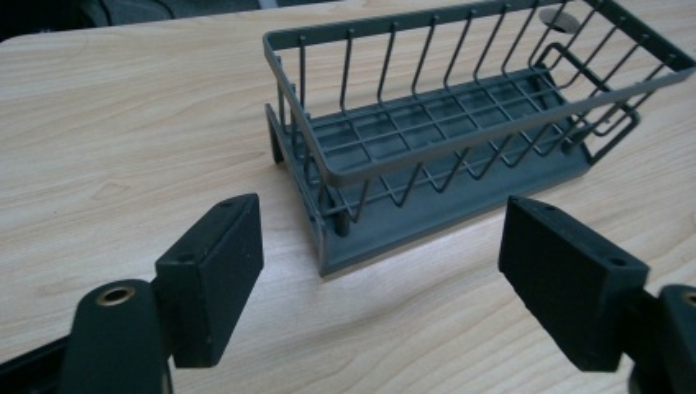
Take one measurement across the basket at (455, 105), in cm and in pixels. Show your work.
Real size ≈ 25.6 cm
Opposite edges: (275, 162), (639, 20)
Size in the image = sqrt((639 - 275)^2 + (162 - 20)^2) = 391 px
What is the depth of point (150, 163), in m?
0.25
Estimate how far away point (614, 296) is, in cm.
6.3
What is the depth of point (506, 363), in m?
0.21
